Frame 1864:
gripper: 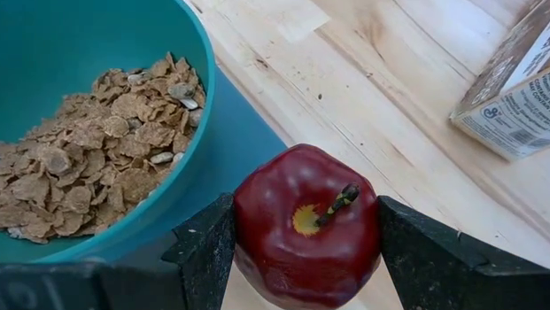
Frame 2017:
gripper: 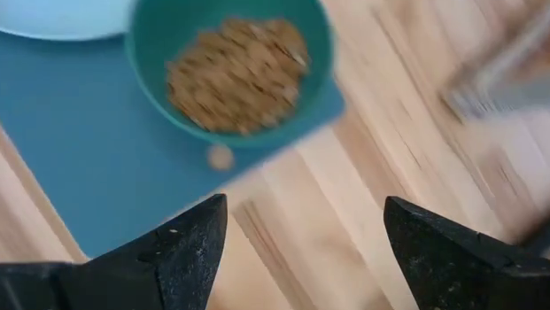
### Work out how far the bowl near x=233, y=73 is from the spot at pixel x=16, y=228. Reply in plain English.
224 mm

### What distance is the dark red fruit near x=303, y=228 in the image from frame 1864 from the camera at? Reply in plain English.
93 mm, roughly.

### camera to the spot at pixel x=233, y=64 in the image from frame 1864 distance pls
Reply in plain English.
About 224 mm from the camera.

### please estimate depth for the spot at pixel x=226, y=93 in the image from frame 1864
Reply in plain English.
Depth: 211 mm.

